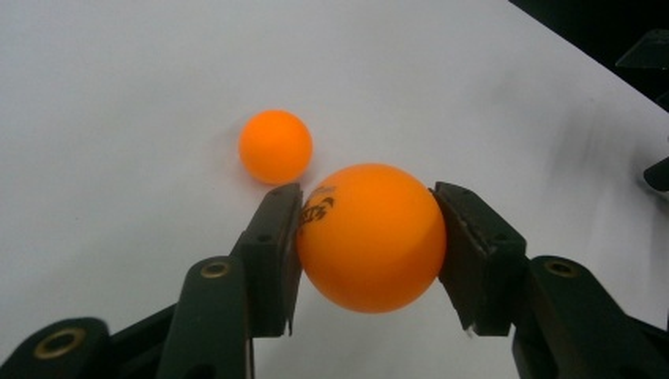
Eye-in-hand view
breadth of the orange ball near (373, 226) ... 0.034 m
